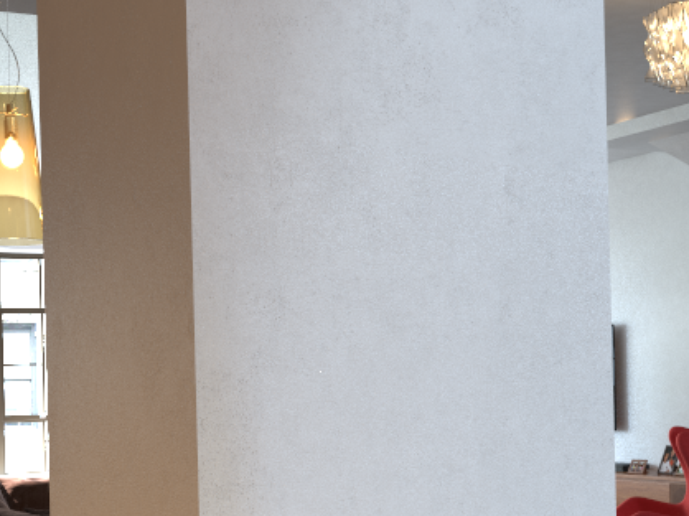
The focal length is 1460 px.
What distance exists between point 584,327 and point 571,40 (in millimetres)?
379

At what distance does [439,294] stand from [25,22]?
4.95 meters

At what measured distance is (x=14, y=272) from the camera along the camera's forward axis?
12825 mm

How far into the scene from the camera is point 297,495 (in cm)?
172

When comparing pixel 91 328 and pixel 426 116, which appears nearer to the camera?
pixel 426 116

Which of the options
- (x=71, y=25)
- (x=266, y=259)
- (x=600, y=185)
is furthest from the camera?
(x=71, y=25)

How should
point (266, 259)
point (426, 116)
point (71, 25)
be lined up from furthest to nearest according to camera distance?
point (71, 25)
point (426, 116)
point (266, 259)

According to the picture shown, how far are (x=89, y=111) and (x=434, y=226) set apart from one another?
1.71 feet

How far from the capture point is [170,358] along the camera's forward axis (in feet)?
5.73

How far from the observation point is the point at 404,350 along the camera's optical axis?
5.93 ft

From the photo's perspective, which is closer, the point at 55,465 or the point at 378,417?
the point at 378,417

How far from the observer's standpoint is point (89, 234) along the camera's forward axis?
2.02m

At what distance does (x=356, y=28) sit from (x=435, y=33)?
0.11 metres

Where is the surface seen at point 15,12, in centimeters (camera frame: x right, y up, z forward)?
(-139, 103, 628)

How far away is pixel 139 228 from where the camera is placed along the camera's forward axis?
6.06 feet

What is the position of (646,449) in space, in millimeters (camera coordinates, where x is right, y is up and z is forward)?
(2274, -1436, 10916)

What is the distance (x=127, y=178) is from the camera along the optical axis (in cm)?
189

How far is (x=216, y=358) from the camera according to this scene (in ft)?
5.54

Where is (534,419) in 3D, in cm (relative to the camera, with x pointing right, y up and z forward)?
(25, -21, 189)

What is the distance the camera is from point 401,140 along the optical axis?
1.83m

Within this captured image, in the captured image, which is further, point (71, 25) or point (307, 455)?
point (71, 25)

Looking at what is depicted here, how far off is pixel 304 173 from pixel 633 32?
19.0ft

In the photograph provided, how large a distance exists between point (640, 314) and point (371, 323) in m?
9.52
